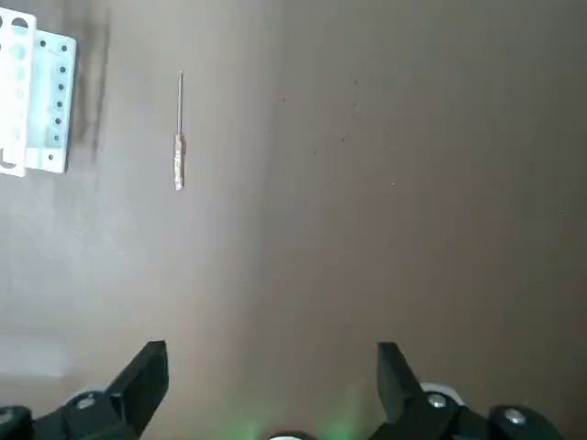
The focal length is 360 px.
camera to the point at (260,158) distance pls
(in m) -> 0.608 meters.
camera to the test tube brush at (179,138) distance pls
(in m) -> 0.602 meters.
camera to the point at (130,176) distance pls
(in m) -> 0.613 meters.
camera to the point at (313,150) distance pls
(in m) -> 0.606 meters.
